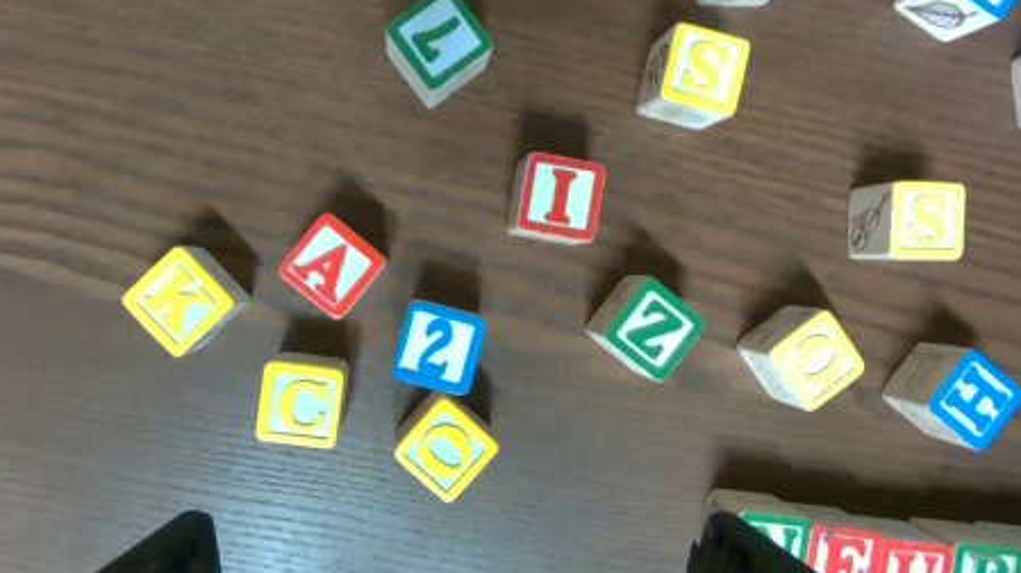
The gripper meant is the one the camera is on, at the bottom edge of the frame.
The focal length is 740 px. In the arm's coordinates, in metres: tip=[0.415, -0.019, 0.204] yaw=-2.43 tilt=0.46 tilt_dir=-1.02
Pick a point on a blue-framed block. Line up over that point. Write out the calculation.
Blue-framed block: pixel (428, 376)
Spot straight below the gripper: (408, 383)
Gap right in the image ≈ 0.007 m
Gap up in the image ≈ 0.002 m
Image right, in the arm's axes = (cos(yaw), sin(yaw)) = (cos(-2.43), sin(-2.43)) = (-0.757, -0.653)
Image up, in the arm's axes = (-sin(yaw), cos(yaw)) = (0.653, -0.757)
Move = gap right × image right + gap up × image up = 0.007 × (-0.757, -0.653) + 0.002 × (0.653, -0.757) = (-0.004, -0.006) m
Goal = tip + move = (0.415, -0.019) + (-0.004, -0.006) = (0.411, -0.025) m
Length of the move = √((-0.004)² + (-0.006)²) = 0.007 m
Lined up before the move (within 0.02 m)? 0.007 < 0.02, so yes
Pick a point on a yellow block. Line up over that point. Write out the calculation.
Yellow block: pixel (449, 449)
Spot straight below the gripper: (408, 383)
Gap right in the image ≈ 0.015 m
Gap up in the image ≈ -0.025 m
Image right, in the arm's axes = (cos(yaw), sin(yaw)) = (cos(-2.43), sin(-2.43)) = (-0.757, -0.653)
Image up, in the arm's axes = (-sin(yaw), cos(yaw)) = (0.653, -0.757)
Move = gap right × image right + gap up × image up = 0.015 × (-0.757, -0.653) + (-0.025) × (0.653, -0.757) = (-0.028, 0.009) m
Goal = tip + move = (0.415, -0.019) + (-0.028, 0.009) = (0.387, -0.010) m
Length of the move = √((-0.028)² + 0.009²) = 0.029 m
Lined up before the move (within 0.02 m)? 0.029 ≥ 0.02, so no
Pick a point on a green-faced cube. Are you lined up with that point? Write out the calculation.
Green-faced cube: pixel (437, 42)
Spot straight below the gripper: (408, 383)
Gap right in the image ≈ 0.009 m
Gap up in the image ≈ 0.125 m
Image right, in the arm's axes = (cos(yaw), sin(yaw)) = (cos(-2.43), sin(-2.43)) = (-0.757, -0.653)
Image up, in the arm's axes = (-sin(yaw), cos(yaw)) = (0.653, -0.757)
Move = gap right × image right + gap up × image up = 0.009 × (-0.757, -0.653) + 0.125 × (0.653, -0.757) = (0.075, -0.101) m
Goal = tip + move = (0.415, -0.019) + (0.075, -0.101) = (0.490, -0.120) m
Length of the move = √(0.075² + (-0.101)²) = 0.126 m
Lined up (within 0.02 m)? 0.126 ≥ 0.02, so no
